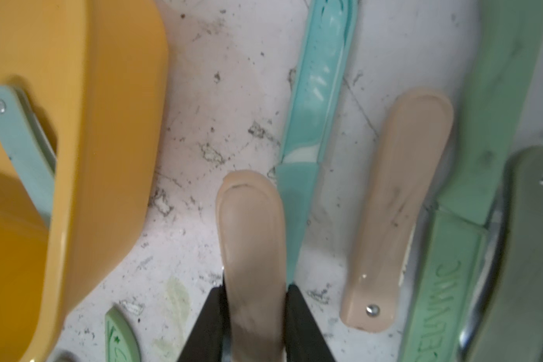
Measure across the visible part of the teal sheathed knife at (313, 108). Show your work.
Real size ≈ 1.8 cm
Edges: (290, 104), (334, 113)
Size in pixels = √((334 - 290)² + (113 - 104)²) = 45 px
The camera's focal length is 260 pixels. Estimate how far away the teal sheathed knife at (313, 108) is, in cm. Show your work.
Distance = focal length · real size / size in pixels = 260 · 1.8 / 45 = 10.4 cm
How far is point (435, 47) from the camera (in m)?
0.104
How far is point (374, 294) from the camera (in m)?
0.113
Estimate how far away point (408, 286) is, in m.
0.116
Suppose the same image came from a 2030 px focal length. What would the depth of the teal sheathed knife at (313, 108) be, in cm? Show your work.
Distance = focal length · real size / size in pixels = 2030 · 1.8 / 45 = 81.2 cm
